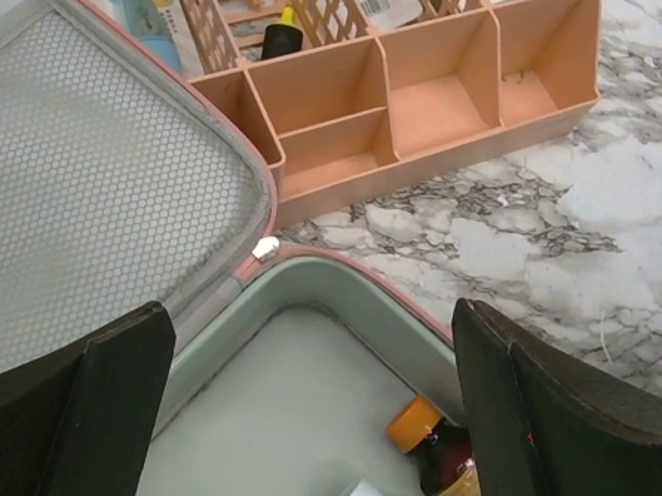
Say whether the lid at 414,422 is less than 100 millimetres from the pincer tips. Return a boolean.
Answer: False
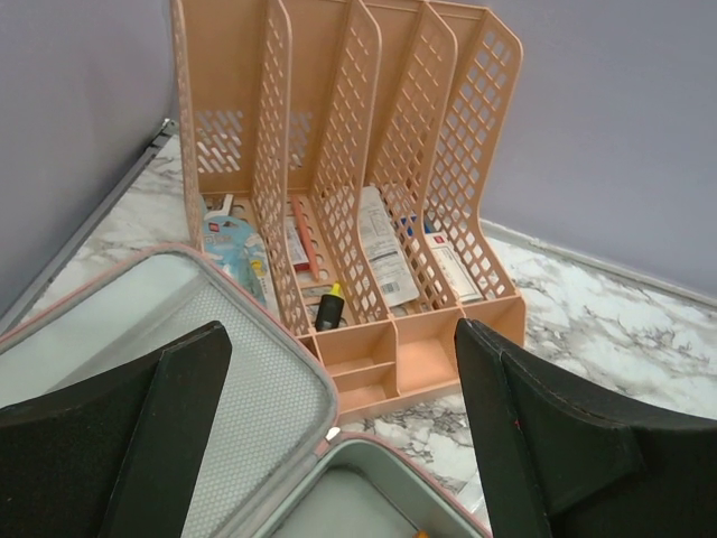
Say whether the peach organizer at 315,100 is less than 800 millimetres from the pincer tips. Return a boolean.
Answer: True
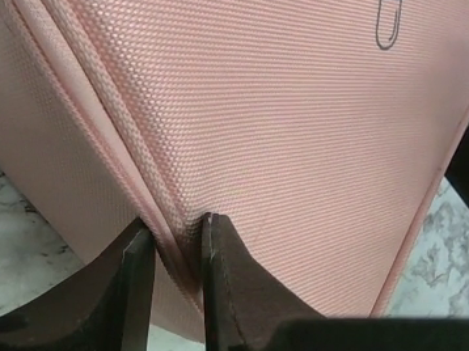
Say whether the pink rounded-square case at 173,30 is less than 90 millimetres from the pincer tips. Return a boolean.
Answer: True
